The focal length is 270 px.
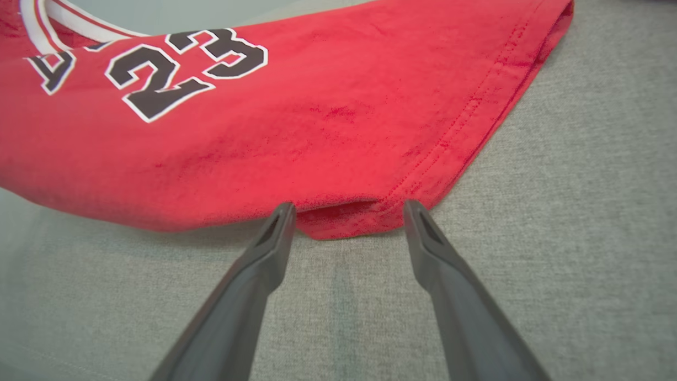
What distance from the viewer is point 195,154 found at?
0.144 metres

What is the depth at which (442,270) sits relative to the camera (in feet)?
0.248

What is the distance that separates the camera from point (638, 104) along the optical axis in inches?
4.40

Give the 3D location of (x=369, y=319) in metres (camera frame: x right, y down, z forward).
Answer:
(0.014, 0.057, 0.119)

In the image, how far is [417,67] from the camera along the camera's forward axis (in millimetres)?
159

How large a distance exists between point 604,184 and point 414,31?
0.129 meters

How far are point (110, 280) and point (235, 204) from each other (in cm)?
14.5

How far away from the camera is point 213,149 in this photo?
5.70 inches

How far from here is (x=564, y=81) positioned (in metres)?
0.130

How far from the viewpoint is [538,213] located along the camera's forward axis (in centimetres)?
10.9

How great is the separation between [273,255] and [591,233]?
0.383ft

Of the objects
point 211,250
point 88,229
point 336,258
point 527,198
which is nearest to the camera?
point 527,198

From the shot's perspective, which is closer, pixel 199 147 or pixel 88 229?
pixel 199 147

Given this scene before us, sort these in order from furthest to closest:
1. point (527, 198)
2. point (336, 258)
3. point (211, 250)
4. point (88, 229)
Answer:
point (88, 229), point (211, 250), point (336, 258), point (527, 198)

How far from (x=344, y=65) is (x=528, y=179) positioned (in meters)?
0.117

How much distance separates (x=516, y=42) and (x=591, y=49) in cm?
3.6

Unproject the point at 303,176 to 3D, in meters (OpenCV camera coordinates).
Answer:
(-0.019, -0.007, 0.146)

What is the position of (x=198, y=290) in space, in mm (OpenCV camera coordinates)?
(-84, 60, 163)

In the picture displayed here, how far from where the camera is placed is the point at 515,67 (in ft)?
0.475

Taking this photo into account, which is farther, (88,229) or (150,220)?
(88,229)

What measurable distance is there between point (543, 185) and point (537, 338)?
0.197 ft

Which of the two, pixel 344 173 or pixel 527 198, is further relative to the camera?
pixel 344 173

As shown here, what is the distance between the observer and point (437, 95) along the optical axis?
151 millimetres
